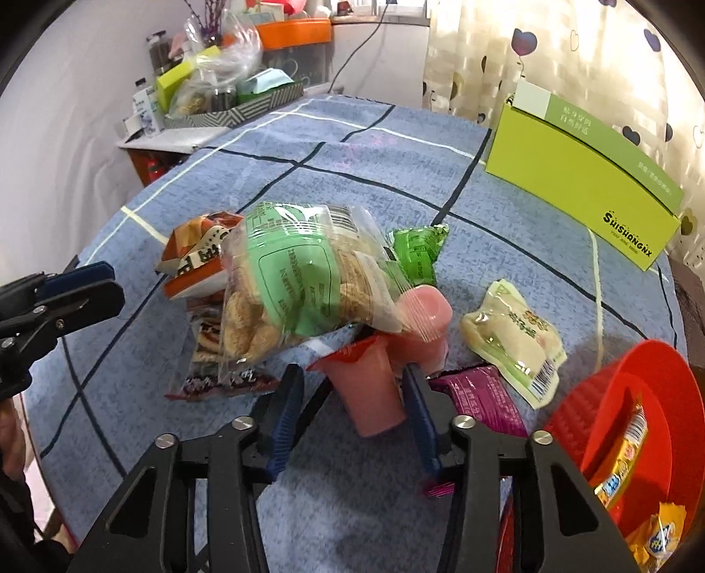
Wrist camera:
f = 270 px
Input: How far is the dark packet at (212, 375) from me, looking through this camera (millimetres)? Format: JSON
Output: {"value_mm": 115}
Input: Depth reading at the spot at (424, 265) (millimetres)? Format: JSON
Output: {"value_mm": 146}
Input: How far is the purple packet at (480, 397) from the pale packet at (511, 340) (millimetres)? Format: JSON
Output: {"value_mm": 47}
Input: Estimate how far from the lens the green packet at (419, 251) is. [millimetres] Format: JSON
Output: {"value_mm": 149}
